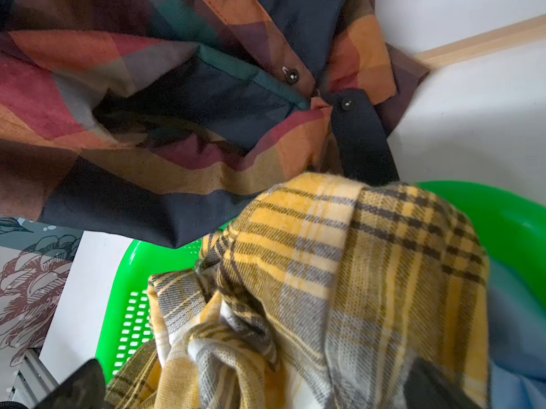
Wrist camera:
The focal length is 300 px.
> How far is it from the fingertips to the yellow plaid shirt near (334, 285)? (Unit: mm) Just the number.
53
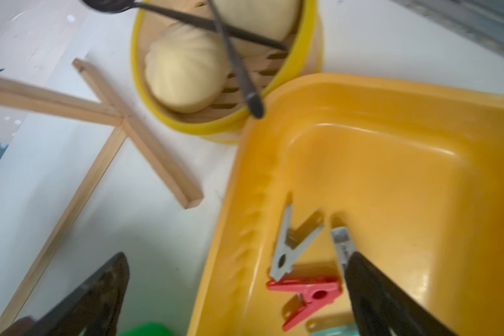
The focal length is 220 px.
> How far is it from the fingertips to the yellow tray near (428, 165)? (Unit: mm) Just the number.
148
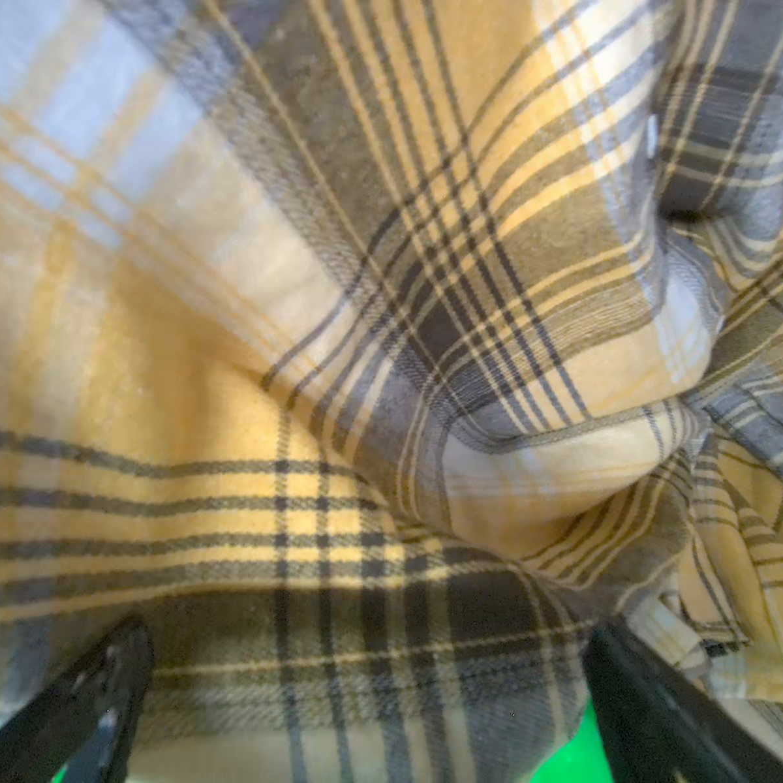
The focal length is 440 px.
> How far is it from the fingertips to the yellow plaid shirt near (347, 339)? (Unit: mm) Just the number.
79
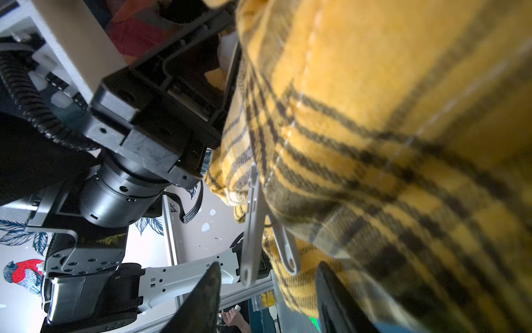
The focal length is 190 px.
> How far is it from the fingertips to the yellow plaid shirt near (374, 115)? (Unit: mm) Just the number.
85
